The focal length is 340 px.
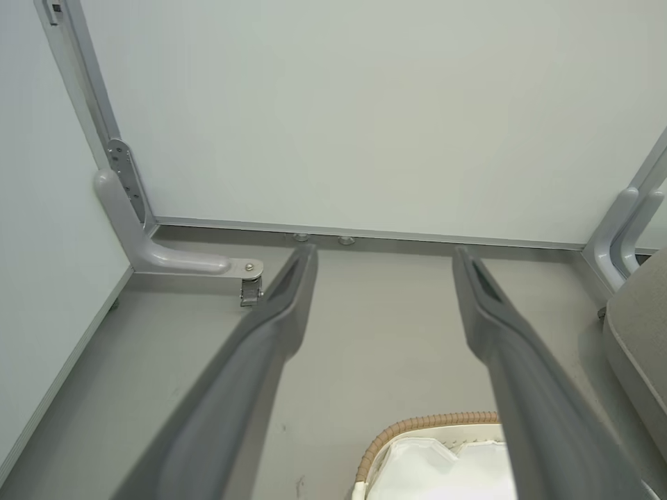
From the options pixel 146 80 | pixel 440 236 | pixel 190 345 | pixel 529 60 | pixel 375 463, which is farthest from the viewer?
pixel 440 236

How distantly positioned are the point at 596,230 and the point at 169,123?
2.840 ft

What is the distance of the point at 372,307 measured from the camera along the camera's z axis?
2.142 ft

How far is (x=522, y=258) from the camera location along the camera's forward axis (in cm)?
77.3

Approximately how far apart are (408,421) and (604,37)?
1.979 ft

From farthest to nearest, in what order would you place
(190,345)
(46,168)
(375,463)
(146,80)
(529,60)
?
(190,345) → (146,80) → (529,60) → (46,168) → (375,463)

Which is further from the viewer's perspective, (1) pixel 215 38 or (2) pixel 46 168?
(1) pixel 215 38

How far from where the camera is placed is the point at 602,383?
541mm

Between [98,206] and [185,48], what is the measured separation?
0.25 meters

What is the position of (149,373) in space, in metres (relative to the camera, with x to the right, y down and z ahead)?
(-0.279, 0.190, 0.552)

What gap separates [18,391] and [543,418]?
519 millimetres

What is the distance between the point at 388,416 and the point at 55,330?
0.45 meters

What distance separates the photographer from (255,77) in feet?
1.68

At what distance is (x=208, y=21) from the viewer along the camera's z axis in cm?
46.4

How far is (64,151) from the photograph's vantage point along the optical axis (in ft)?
1.40

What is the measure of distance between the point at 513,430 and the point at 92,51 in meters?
0.65

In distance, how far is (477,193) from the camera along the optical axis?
2.063 ft

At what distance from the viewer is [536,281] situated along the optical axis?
0.72 meters

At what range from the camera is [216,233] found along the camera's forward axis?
0.80 metres

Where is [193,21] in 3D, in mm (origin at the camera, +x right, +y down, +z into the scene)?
(-190, -312, 464)

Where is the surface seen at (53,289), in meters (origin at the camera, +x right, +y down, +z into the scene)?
(-0.333, 0.047, 0.434)

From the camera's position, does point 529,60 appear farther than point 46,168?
Yes
